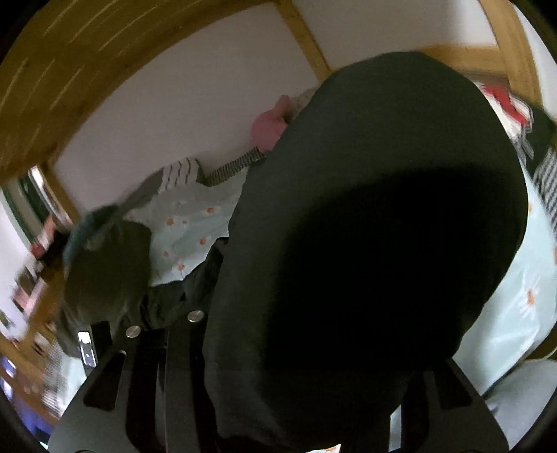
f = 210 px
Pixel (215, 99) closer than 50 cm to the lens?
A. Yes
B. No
B
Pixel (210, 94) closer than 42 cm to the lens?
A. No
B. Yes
A
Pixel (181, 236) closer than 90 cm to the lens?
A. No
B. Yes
B
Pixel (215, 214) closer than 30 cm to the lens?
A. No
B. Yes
A
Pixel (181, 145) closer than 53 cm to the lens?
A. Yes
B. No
B
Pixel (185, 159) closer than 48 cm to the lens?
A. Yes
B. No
B
